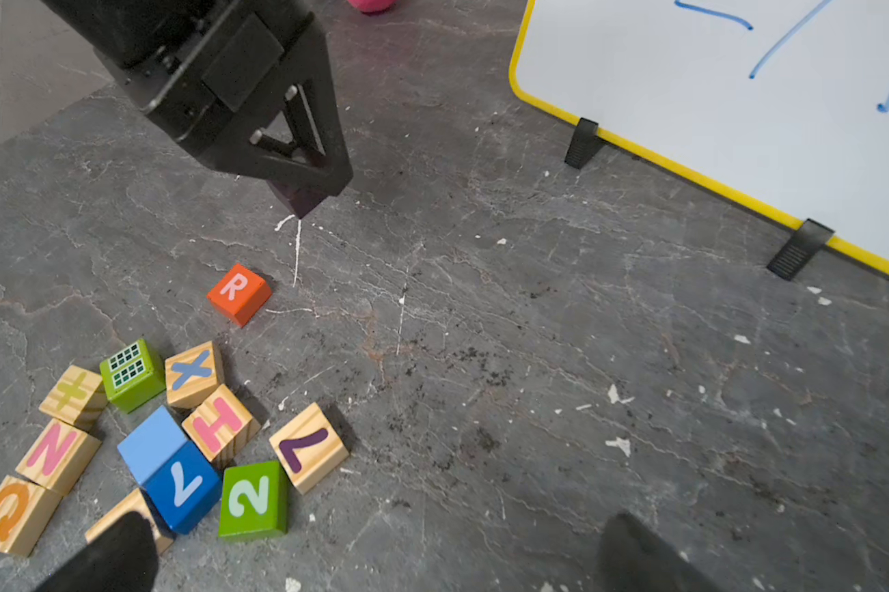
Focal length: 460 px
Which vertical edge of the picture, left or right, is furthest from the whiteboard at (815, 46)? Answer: left
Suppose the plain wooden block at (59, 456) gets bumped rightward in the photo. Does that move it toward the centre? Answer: yes
